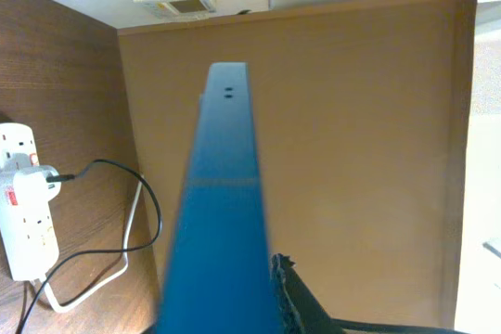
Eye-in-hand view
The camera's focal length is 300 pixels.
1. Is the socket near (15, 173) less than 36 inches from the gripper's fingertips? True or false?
true
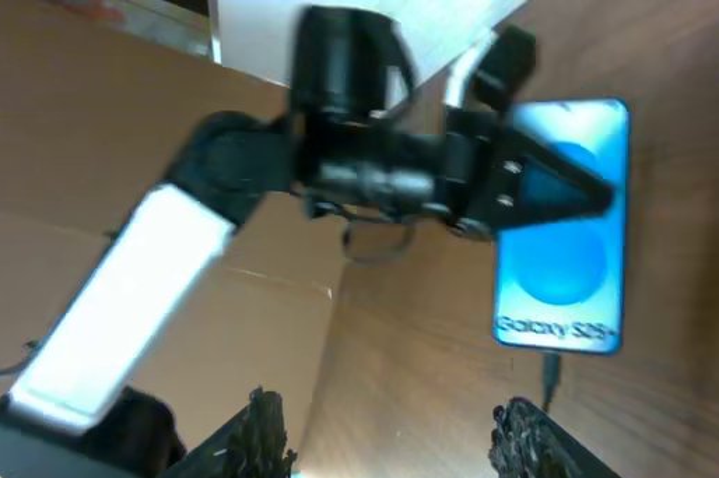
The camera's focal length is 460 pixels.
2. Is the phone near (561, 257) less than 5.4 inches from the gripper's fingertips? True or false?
false
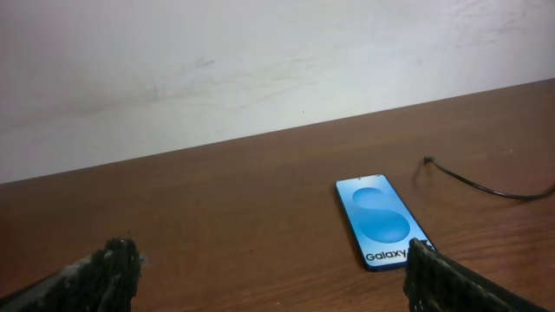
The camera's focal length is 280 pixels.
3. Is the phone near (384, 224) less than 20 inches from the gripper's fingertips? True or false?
true
